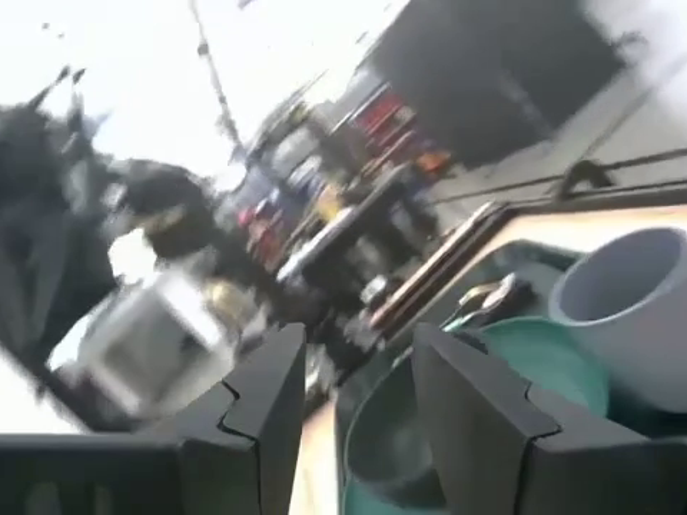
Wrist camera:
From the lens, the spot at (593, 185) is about twenty-five inches away.
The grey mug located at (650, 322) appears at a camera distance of eleven inches.
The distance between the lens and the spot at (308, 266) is fifty-one inches.
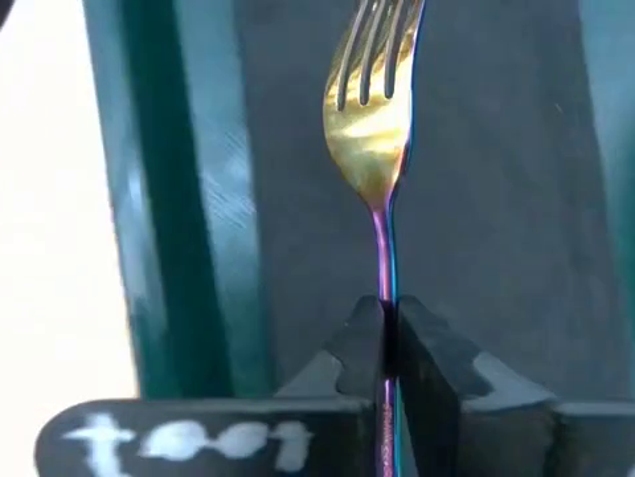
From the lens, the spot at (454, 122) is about six inches away.
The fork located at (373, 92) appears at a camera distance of four inches.
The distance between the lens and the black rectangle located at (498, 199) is six inches.
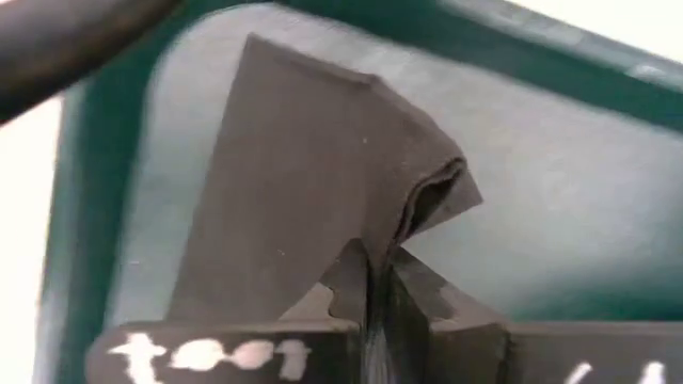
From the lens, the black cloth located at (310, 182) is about five inches away.
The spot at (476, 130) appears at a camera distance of six inches.
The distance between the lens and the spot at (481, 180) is six inches.
